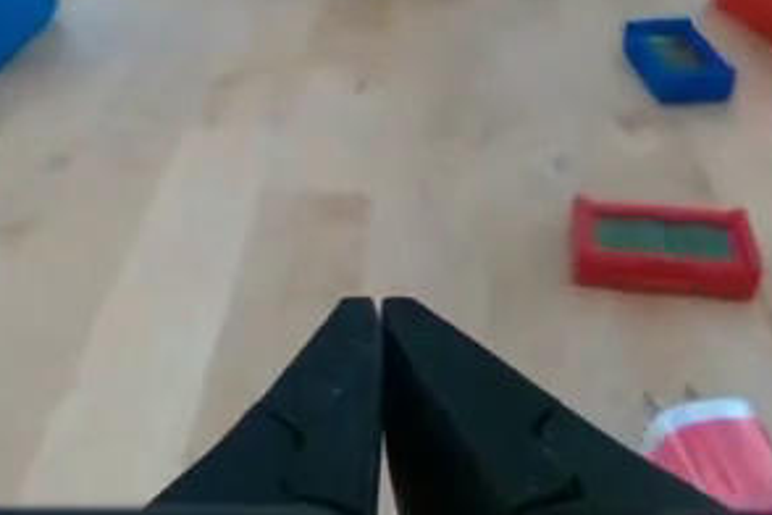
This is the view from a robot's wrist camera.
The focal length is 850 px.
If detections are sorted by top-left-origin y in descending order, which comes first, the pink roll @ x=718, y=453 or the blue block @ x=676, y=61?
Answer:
the pink roll
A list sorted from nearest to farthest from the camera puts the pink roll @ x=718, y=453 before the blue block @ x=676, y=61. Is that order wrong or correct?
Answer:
correct
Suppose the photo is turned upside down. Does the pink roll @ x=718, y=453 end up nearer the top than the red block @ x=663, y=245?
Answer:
yes
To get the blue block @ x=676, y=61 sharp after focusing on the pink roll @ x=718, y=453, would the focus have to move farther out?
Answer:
yes
